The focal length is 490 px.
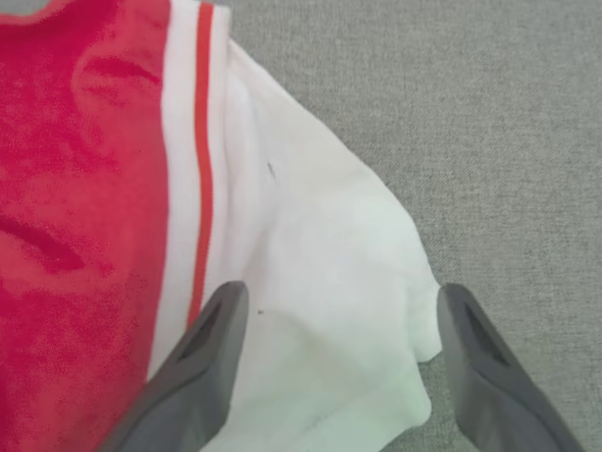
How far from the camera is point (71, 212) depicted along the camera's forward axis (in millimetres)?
111

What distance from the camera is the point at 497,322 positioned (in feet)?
0.536

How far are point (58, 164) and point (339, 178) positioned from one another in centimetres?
7.5

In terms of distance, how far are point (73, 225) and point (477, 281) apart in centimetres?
12.7

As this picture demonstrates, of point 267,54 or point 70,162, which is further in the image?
point 267,54

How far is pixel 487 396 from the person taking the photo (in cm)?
7.8

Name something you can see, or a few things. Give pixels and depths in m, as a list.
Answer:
- white sleeve (315, 272): 0.138 m

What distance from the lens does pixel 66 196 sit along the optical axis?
0.367 feet

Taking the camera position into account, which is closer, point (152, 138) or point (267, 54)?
point (152, 138)

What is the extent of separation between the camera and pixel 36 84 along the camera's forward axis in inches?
4.76

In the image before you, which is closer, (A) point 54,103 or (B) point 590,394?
(A) point 54,103

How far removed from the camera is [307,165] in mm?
147

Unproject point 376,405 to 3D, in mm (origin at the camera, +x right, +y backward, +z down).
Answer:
(21, -139, 51)

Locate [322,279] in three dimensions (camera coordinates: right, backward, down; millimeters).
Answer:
(6, -138, 15)

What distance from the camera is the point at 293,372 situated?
13.7 centimetres

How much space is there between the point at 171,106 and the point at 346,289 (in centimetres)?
6.7

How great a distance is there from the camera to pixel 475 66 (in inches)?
7.94
